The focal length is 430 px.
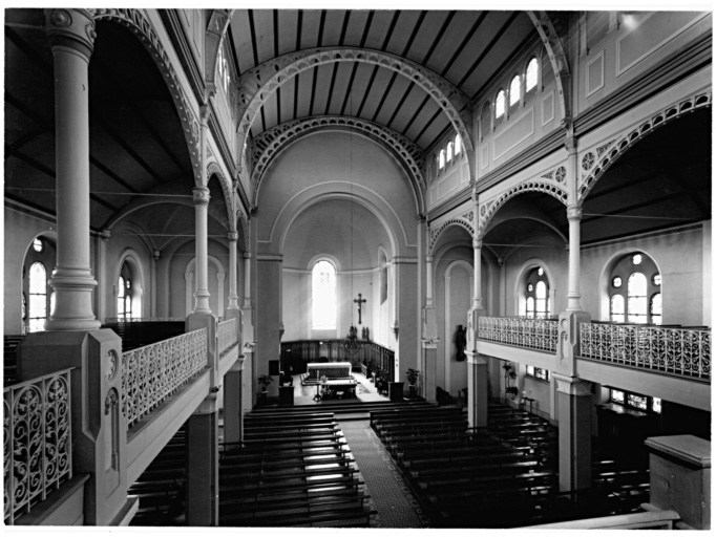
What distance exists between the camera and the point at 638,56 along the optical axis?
27.8 feet

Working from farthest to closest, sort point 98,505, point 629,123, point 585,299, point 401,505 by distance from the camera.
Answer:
point 585,299, point 401,505, point 629,123, point 98,505

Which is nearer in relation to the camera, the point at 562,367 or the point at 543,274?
the point at 562,367

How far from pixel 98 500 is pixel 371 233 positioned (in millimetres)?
21801

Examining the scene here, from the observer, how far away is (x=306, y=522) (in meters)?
8.73

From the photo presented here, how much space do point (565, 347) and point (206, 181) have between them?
9.27 m

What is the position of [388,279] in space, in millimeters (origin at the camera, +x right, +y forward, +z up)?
(1674, 23281, -596)

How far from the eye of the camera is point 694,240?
1270 centimetres

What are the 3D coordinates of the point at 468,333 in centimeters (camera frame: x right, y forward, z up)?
(418, 1627, -244)

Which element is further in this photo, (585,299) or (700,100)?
(585,299)

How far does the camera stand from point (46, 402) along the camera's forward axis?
2.91m

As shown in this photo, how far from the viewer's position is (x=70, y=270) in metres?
3.44

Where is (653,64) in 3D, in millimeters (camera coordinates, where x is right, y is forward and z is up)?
(5499, 8016, 3799)

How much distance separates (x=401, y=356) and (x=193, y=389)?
15.2 metres

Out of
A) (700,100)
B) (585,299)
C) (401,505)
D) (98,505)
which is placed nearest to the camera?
(98,505)

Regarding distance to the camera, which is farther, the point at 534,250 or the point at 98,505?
the point at 534,250

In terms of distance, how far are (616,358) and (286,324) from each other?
18.6 m

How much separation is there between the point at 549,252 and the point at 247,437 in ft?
48.9

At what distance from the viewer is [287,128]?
20328mm

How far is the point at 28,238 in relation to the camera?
9969 mm

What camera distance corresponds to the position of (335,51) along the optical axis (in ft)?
47.2

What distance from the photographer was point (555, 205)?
1605cm

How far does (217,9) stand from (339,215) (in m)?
16.3
